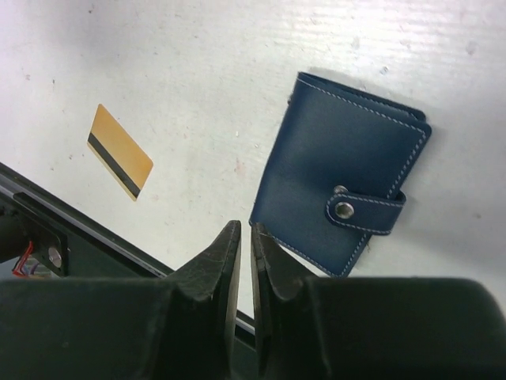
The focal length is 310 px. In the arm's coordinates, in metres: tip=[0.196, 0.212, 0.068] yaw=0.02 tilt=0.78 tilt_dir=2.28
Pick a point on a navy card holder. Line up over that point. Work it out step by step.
Navy card holder: at (349, 146)
Spot straight below the gripper: (291, 198)
Offset right in the image ≈ 0.033 m
Offset up in the image ≈ 0.035 m
Image right, in the arm's axes = (cos(yaw), sin(yaw)) = (cos(0.02), sin(0.02)) = (1.000, 0.020)
Image up, in the arm's axes = (-sin(yaw), cos(yaw)) = (-0.020, 1.000)
Move = offset right · image right + offset up · image up = 0.033 · (1.000, 0.020) + 0.035 · (-0.020, 1.000) = (0.032, 0.036) m
Goal = tip + move = (0.196, 0.212) + (0.032, 0.036) = (0.228, 0.248) m
Distance to move = √(0.032² + 0.036²) = 0.048 m
Already lined up (within 0.02 m)? 0.048 ≥ 0.02, so no
